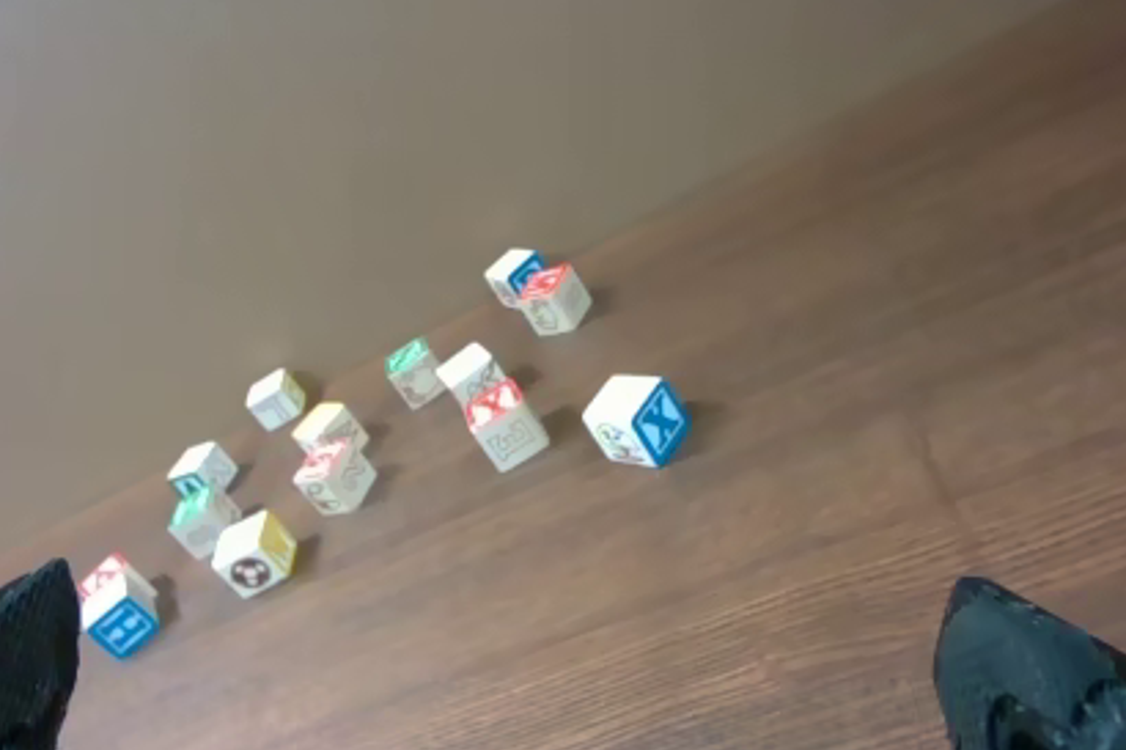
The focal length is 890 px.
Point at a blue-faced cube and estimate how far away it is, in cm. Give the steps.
Position in the image: (638, 418)
Edges: (604, 384), (674, 454)
Size in the image = sqrt((674 - 604)^2 + (454 - 384)^2) = 99 px
Actual size: about 4.4 cm
Depth = focal length * actual size / size in the image = 890 * 4.4 / 99 = 39.6 cm
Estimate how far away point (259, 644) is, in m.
0.449
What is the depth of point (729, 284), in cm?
49.4
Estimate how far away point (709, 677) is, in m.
0.297
